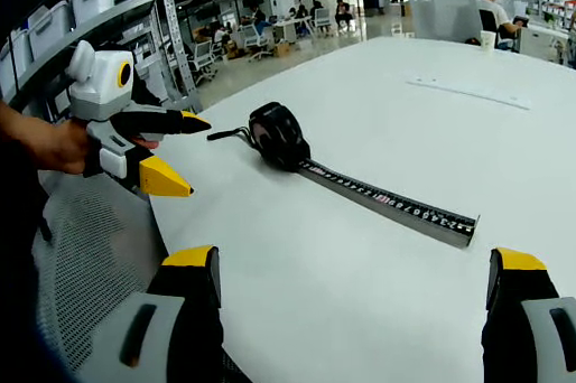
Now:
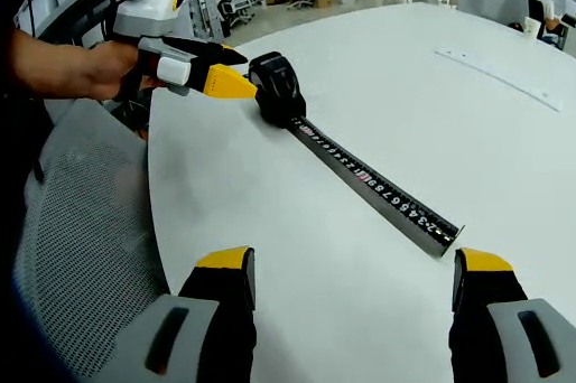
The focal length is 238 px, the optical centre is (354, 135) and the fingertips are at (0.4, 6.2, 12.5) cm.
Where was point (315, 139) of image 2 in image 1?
[328, 177]
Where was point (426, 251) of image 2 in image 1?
[452, 244]
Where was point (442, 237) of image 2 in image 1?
[464, 230]
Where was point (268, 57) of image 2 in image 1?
[269, 108]
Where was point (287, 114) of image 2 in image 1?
[294, 159]
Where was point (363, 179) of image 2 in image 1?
[383, 201]
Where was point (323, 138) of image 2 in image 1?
[334, 174]
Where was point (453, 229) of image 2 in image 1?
[470, 221]
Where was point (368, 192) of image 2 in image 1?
[391, 211]
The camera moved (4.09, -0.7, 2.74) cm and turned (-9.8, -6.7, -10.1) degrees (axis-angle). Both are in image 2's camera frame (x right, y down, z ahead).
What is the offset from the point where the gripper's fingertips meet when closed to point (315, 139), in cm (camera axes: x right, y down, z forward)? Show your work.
Match in image 1: (328, 177)
Lens distortion: small
Corrected for the turn = (328, 177) rotated by (9.8, 6.7, 10.1) degrees = (353, 133)
Disparity in x = 353 - 315 = 38 px
Pixels from centre = 353 - 354 = -1 px
Depth = (focal length · move right - pixels from centre · move ahead) / disparity = (238 · 4.09 - (-1) · 2.74) / 38 = (973.42 - (-2.74)) / 38 = 976.16 / 38 = 25.7 cm
Right of the camera = (x - centre x) · depth / focal length = (315 - 354) · 25.7 / 238 = -4.2 cm
Down from the camera = (y - centre y) · depth / focal length = (139 - 135) · 25.7 / 238 = 0.4 cm
Offset = (right, down, depth) - fingertips = (-4.2, 0.4, 25.7) - (0.4, 6.2, 12.5) = (-4.6, -5.8, 13.2) cm
Between the fingers? no
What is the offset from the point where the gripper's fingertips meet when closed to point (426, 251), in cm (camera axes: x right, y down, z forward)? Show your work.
Match in image 1: (452, 244)
Lens distortion: too large to triangulate
Depth ≈ 17.2 cm
Right of the camera ≈ 5.9 cm
Down from the camera ≈ 9.5 cm
Offset = (right, down, depth) - fingertips = (5.9, 9.5, 17.2) - (0.4, 6.2, 12.5) = (5.5, 3.3, 4.7) cm
Between the fingers? no
